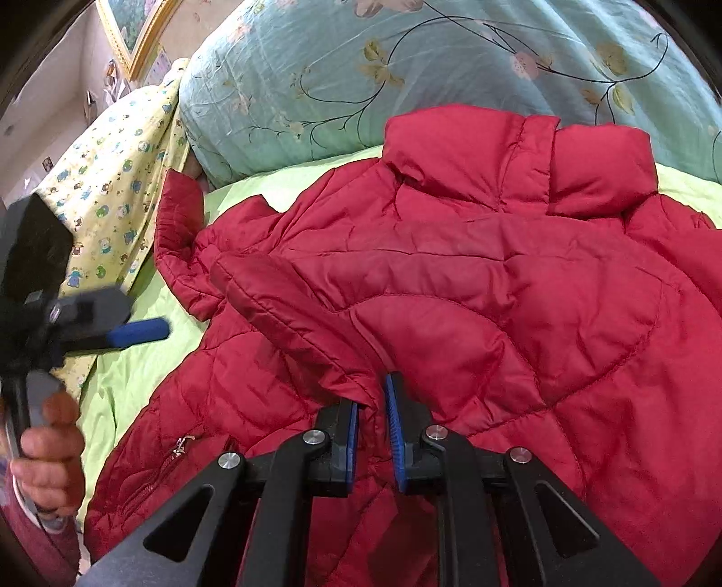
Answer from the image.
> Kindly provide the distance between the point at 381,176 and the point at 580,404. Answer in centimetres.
23.6 centimetres
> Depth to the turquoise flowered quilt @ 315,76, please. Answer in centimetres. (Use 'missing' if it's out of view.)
26.9 centimetres
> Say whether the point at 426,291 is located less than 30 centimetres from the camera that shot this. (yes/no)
yes
